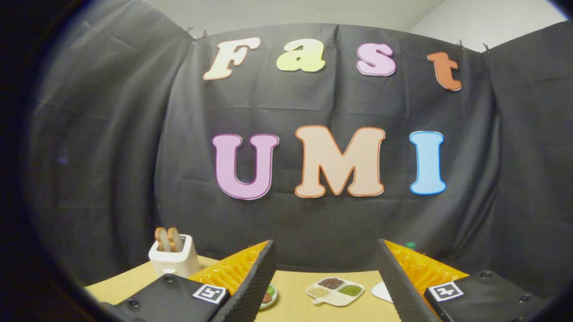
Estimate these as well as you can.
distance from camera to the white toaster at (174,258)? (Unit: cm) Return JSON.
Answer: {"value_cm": 44.6}
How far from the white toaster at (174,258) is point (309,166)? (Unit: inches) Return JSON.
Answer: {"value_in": 23.3}
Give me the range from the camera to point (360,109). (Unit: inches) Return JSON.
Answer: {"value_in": 29.2}
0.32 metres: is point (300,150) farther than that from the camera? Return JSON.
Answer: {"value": true}
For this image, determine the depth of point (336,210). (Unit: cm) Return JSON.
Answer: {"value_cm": 71.2}
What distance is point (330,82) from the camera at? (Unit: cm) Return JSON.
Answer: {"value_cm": 77.9}
